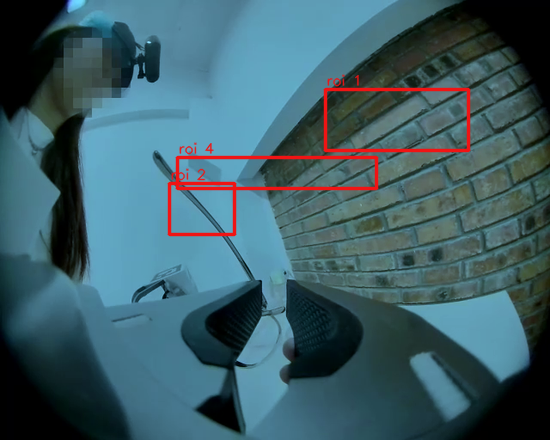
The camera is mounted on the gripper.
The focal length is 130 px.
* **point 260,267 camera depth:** 61 centimetres
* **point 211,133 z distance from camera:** 69 centimetres
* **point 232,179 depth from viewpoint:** 67 centimetres
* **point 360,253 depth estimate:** 36 centimetres
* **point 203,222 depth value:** 60 centimetres
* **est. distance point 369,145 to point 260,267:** 65 centimetres
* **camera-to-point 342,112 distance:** 31 centimetres
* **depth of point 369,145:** 28 centimetres
